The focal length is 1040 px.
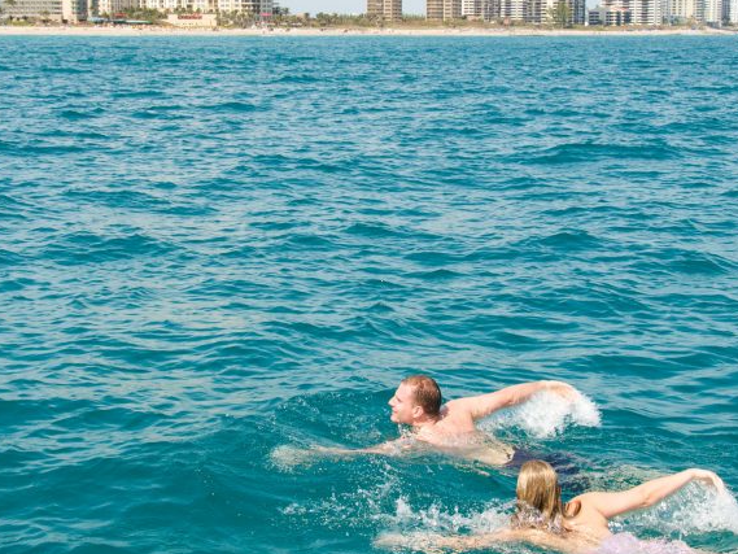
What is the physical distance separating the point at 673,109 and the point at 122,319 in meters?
39.9

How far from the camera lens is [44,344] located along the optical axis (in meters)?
15.3

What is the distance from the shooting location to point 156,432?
12281 millimetres

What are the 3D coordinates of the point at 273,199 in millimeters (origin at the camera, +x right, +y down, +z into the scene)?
(-2523, -2048, 27443)

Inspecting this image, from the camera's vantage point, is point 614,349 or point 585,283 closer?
point 614,349

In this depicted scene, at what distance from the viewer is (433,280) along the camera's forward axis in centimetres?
1937

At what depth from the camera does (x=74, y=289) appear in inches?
725

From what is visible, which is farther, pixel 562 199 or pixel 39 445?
pixel 562 199

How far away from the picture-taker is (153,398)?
13.4 meters

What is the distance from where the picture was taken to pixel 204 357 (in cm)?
1494

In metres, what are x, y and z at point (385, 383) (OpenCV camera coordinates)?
(0.23, 1.43, 14.13)

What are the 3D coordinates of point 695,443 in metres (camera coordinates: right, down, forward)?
(3.82, 1.94, 12.21)

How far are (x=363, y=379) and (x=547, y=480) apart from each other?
17.0ft

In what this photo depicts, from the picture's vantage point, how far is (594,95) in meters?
60.5

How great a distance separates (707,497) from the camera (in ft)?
32.8

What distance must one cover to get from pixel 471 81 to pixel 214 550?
226 ft

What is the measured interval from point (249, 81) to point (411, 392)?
65.1 m

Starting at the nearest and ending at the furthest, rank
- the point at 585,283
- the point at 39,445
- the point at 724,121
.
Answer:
the point at 39,445
the point at 585,283
the point at 724,121

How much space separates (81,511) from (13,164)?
24310 millimetres

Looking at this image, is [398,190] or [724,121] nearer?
[398,190]

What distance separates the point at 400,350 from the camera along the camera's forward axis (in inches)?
609

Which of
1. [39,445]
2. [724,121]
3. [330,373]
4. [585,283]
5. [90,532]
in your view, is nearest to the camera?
[90,532]

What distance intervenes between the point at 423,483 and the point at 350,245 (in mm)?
11435
